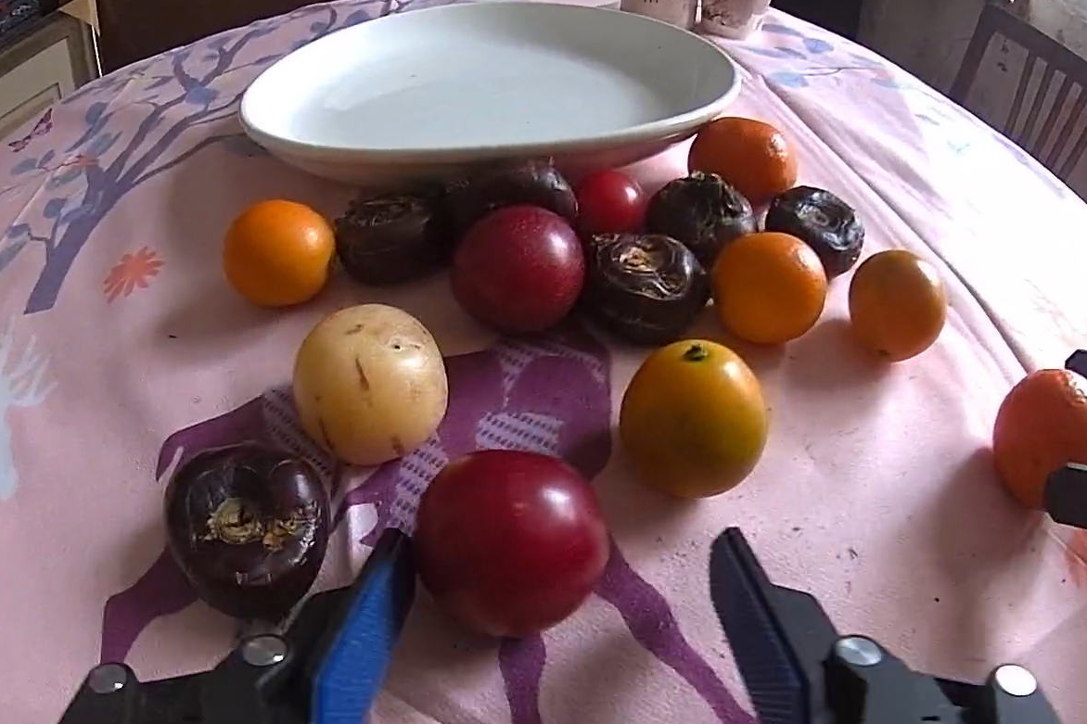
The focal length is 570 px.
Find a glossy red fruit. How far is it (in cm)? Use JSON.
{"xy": [512, 555], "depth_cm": 10.0}
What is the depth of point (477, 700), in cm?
11.0
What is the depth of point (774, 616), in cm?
8.4
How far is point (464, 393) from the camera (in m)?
0.16
